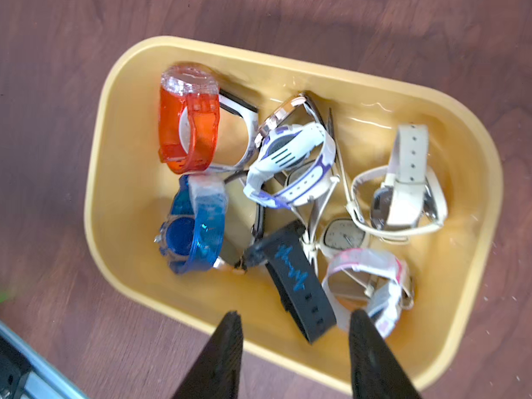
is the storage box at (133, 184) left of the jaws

Yes.

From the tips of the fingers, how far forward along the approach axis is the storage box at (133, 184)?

5.3 inches.

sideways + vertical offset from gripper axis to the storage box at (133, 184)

Left by 5.2 inches and down by 1.0 inches.

